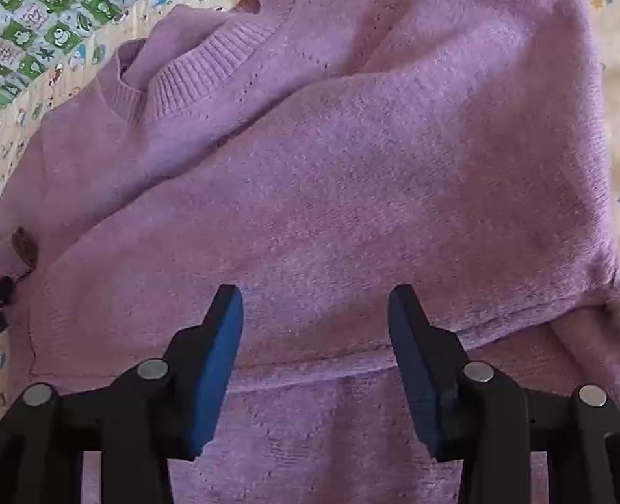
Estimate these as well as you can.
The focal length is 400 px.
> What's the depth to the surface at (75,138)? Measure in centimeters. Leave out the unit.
28.0
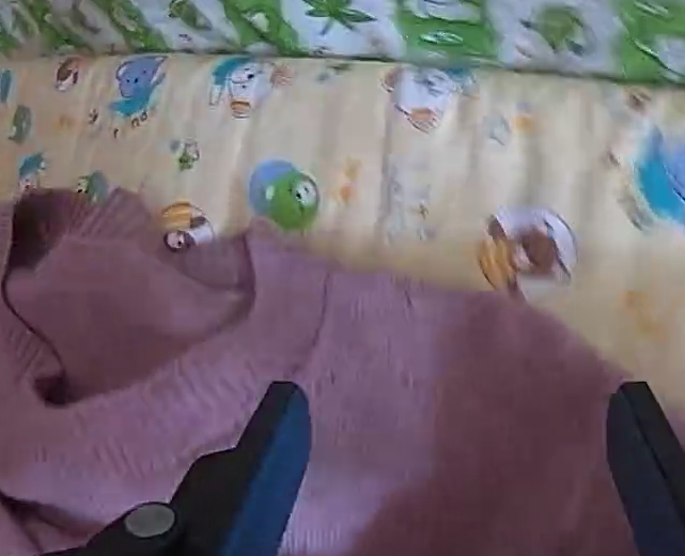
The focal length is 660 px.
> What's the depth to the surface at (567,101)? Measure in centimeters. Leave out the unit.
19.5
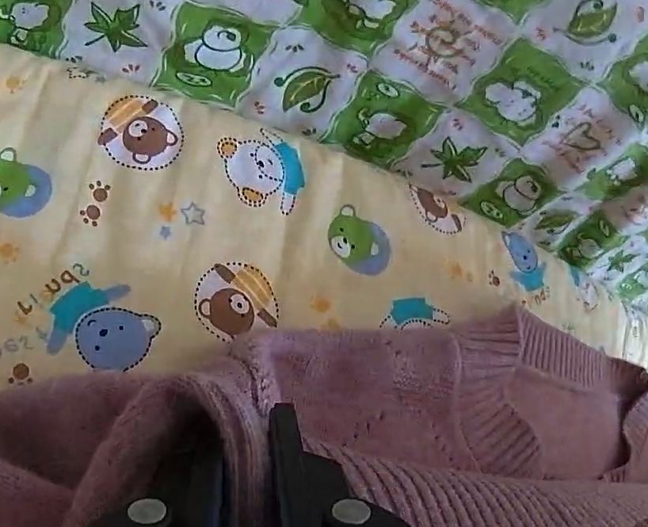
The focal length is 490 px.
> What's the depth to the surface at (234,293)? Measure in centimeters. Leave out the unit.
17.3
